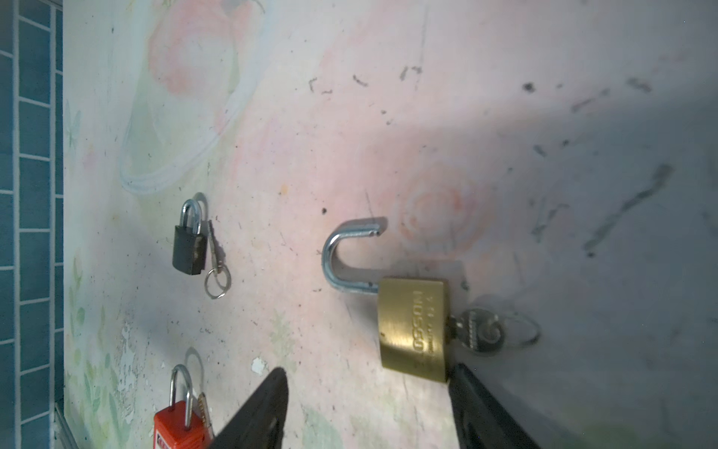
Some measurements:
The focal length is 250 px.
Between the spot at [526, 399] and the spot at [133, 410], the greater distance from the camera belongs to the spot at [133, 410].
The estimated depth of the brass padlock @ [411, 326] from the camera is 0.094 meters.
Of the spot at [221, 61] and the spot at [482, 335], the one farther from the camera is the spot at [221, 61].
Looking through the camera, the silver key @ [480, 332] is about 0.092 meters away.
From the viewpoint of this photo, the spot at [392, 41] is 0.109 meters away.
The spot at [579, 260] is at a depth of 0.078 meters.
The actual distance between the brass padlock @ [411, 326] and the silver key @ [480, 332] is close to 0.024 meters.
